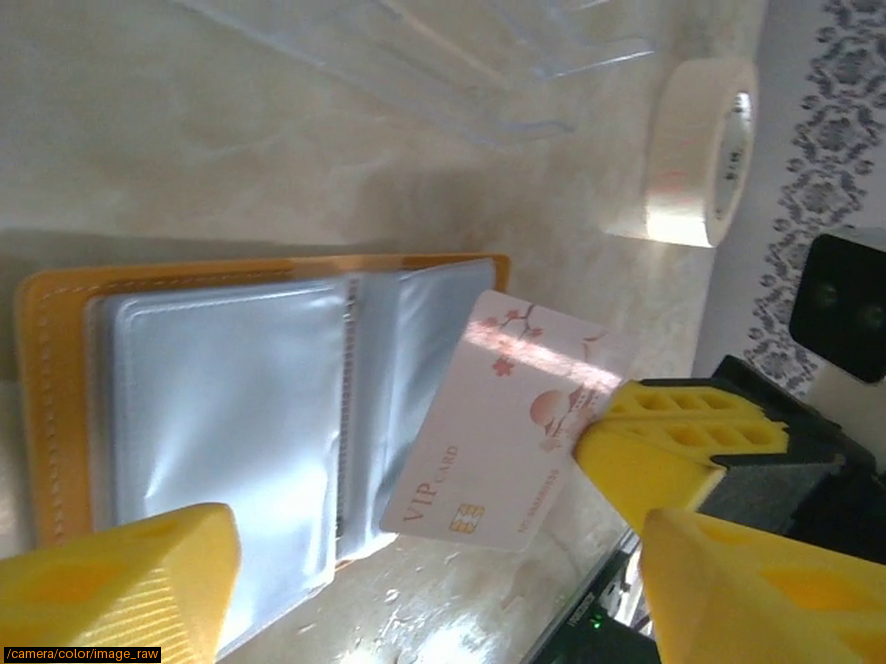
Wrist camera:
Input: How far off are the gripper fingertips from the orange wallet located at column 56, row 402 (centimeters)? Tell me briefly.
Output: About 7.3 centimeters straight-line.
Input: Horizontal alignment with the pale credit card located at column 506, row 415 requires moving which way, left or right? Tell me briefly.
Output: Right, judging by the image.
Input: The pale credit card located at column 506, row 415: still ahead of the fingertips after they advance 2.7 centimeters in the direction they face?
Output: yes
